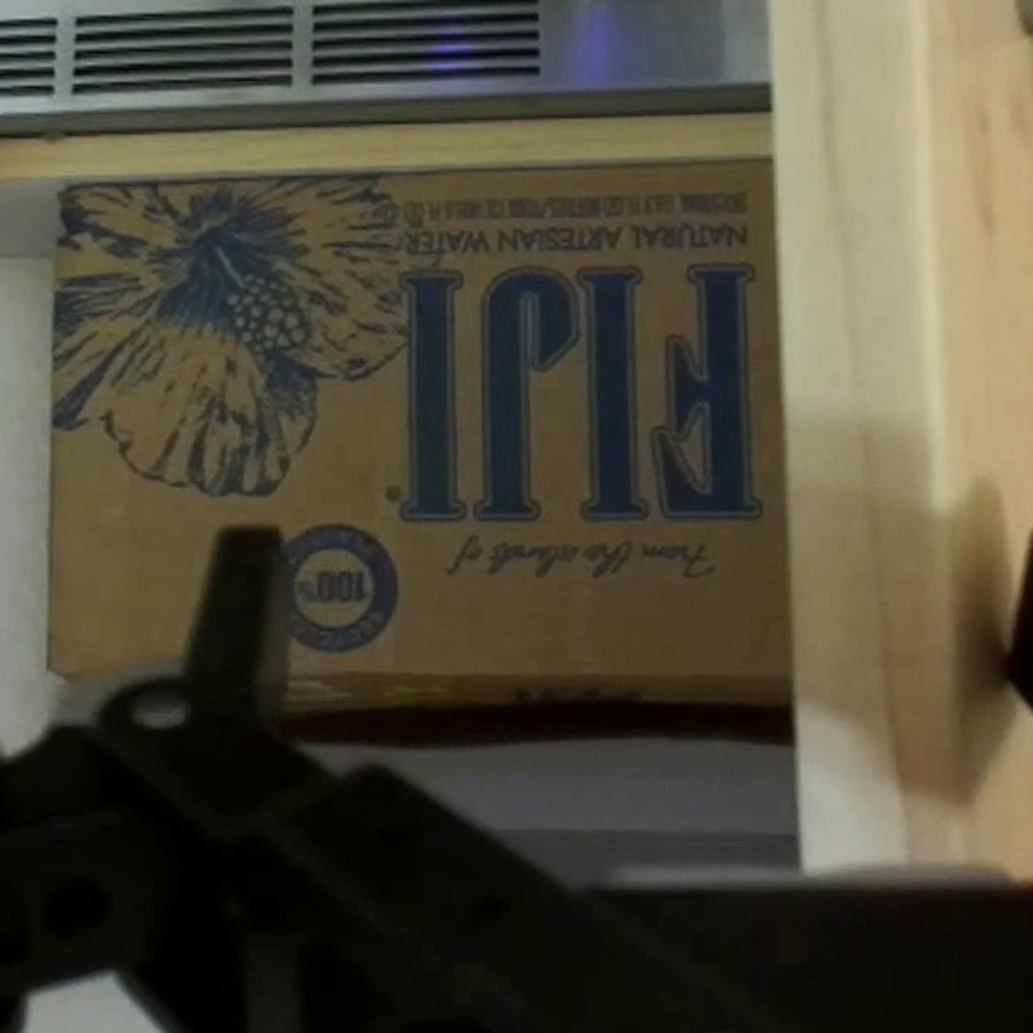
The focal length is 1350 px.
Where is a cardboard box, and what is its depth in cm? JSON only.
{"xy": [432, 369], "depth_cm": 49.5}
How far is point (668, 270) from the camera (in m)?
0.491
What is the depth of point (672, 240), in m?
0.492
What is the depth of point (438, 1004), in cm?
7.9
